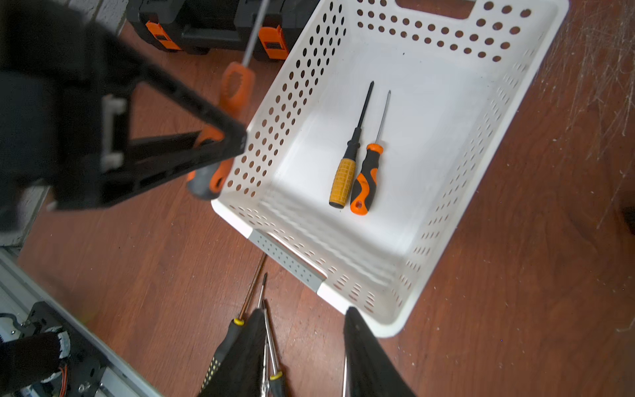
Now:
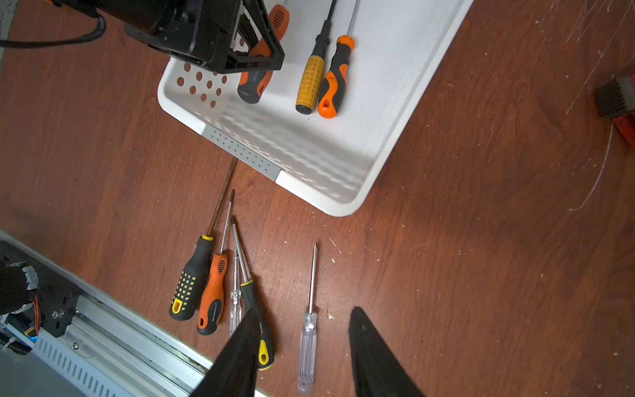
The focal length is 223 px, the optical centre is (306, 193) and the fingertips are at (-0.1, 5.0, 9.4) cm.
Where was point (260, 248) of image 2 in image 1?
[290, 337]
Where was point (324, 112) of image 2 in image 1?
[356, 211]
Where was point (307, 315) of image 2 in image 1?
out of view
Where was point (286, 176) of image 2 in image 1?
[328, 290]
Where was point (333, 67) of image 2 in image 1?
[364, 171]
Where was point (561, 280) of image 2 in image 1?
out of view
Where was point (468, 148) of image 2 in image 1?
[499, 254]
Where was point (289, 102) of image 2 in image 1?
[321, 195]
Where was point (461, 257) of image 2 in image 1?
[503, 371]
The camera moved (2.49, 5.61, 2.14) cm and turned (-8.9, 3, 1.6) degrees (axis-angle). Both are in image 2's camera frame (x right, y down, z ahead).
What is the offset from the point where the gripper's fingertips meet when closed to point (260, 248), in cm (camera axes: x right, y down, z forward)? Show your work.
Same point in image 1: (290, 337)
Lens distortion: small, but non-square pixels can throw off triangulation
Depth ≈ 26.0 cm
Right of the camera ≈ -5.3 cm
Down from the camera ≈ 6.0 cm
From the fingertips = (right, down, depth) − fingertips = (-5.3, 6.0, 26.0) − (-0.1, 5.0, 9.4) = (-5.2, 1.0, 16.6) cm
Is that point where the fingertips would close? no
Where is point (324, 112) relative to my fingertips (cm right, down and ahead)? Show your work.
Same point in image 1: (356, 211)
Lens distortion: small, but non-square pixels can throw off triangulation
Depth ≈ 22.9 cm
Right of the camera ≈ 1.9 cm
Down from the camera ≈ -7.8 cm
From the fingertips = (right, down, depth) − fingertips = (1.9, -7.8, 22.9) − (-0.1, 5.0, 9.4) = (2.0, -12.8, 13.5) cm
Is that point where the fingertips would close? no
